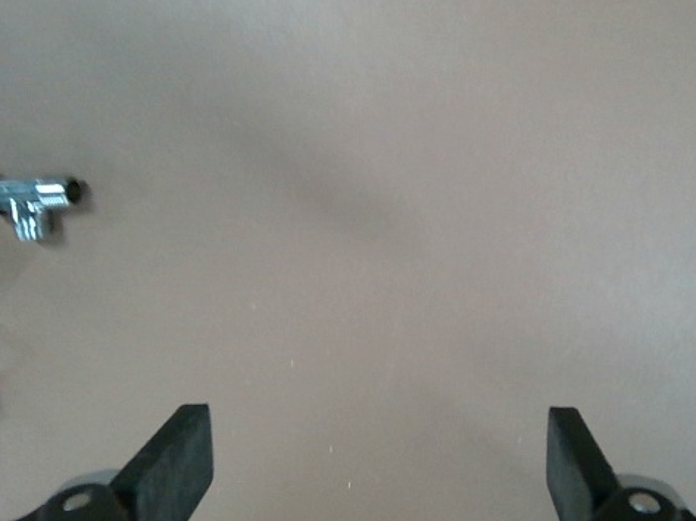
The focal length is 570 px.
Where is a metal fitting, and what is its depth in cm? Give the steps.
Pixel: (30, 202)
Edges: (24, 180), (26, 241)
Size in pixels = √((26 - 24)² + (241 - 180)²) = 61 px
Physical size ≈ 3.6 cm
Distance from the camera = focal length · physical size / size in pixels = 570 · 3.6 / 61 = 33.6 cm
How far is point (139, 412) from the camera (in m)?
0.360
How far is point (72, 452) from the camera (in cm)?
36.6
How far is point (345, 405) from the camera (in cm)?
35.1
